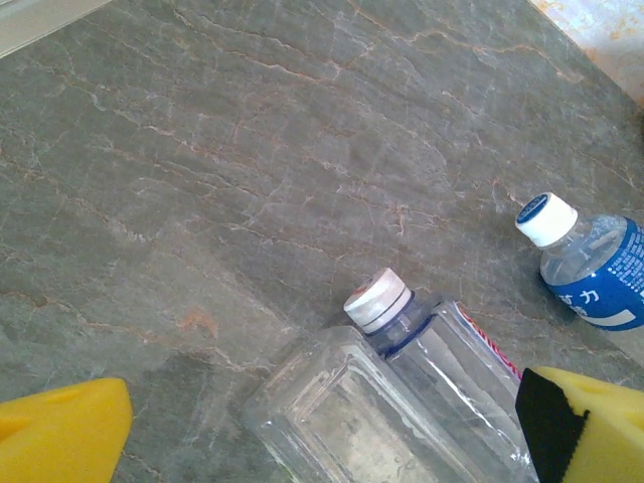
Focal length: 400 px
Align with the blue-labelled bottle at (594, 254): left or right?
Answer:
right
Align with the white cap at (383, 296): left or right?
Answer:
right
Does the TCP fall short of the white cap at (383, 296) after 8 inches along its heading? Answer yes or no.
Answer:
no
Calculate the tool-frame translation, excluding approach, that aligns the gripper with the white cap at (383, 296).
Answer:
right by 2.9 centimetres, down by 3.4 centimetres
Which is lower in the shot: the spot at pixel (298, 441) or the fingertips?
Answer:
the spot at pixel (298, 441)
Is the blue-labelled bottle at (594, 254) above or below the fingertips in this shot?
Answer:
above
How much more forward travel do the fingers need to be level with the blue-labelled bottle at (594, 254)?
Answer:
around 14.0 centimetres
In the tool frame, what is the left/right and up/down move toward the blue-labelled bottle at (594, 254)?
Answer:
right by 16.2 centimetres, down by 3.6 centimetres
